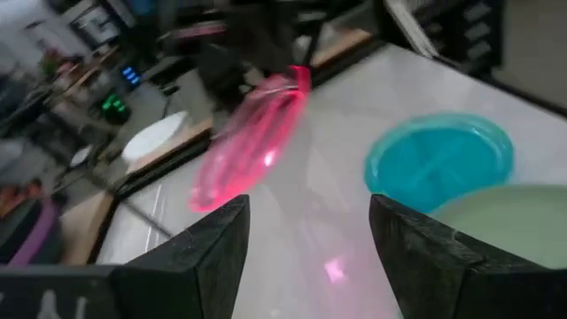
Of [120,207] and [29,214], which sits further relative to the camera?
[120,207]

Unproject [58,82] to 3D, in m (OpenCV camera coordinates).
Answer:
(-2.872, -1.008, 3.588)

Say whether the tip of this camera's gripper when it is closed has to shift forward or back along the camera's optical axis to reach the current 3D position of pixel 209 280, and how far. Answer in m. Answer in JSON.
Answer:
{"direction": "back", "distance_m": 0.044}

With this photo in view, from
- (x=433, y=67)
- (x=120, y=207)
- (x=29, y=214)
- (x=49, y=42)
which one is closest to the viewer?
(x=29, y=214)

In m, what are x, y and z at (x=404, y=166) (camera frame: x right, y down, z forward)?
(0.150, 0.005, 0.361)

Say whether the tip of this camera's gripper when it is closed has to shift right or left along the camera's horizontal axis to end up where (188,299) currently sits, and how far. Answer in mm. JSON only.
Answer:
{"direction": "left", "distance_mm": 29}

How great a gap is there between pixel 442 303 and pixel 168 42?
0.931ft

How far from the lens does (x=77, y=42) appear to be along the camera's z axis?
383.3 cm

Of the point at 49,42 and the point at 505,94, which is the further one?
the point at 49,42

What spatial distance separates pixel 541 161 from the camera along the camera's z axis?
286mm

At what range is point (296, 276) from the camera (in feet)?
1.074

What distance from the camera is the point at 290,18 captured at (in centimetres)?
29.3

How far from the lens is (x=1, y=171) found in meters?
3.531

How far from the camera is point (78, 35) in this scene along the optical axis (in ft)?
12.478

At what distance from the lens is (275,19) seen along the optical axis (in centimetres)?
28.8

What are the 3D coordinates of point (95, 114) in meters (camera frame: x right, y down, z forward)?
(-2.580, -0.646, 3.847)

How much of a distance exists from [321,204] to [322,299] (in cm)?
12.5

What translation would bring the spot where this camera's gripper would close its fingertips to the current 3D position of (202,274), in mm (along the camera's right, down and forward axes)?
(-28, 5, -48)

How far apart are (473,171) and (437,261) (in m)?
0.299

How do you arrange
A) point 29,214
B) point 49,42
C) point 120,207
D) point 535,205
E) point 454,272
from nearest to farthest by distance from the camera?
point 454,272
point 535,205
point 29,214
point 120,207
point 49,42

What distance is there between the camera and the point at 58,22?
3.682 meters

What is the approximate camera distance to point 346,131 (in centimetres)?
46.7

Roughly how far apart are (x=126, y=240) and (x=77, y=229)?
0.231 metres

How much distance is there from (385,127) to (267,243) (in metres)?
0.243

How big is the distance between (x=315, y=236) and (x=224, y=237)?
0.957 ft

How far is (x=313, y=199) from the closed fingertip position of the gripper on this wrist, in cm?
29.1

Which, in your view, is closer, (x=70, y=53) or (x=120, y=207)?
(x=120, y=207)
